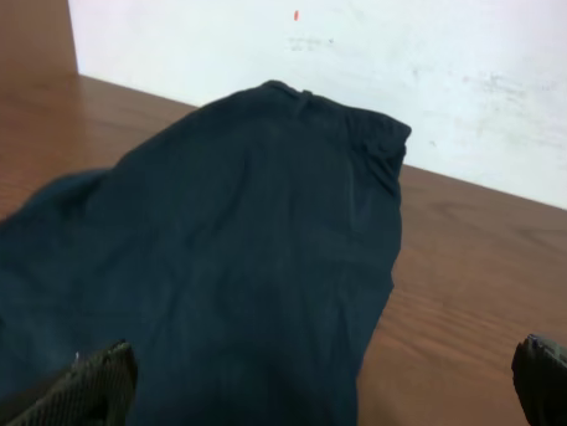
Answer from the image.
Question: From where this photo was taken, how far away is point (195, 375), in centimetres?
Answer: 25.0 cm

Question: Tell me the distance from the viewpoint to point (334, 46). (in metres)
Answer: 0.547 m

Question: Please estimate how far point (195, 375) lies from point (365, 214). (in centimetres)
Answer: 21.8 cm

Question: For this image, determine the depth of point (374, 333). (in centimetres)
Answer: 32.6 cm

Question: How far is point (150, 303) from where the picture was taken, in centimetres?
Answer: 27.8 cm

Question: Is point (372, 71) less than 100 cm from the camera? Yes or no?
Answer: yes

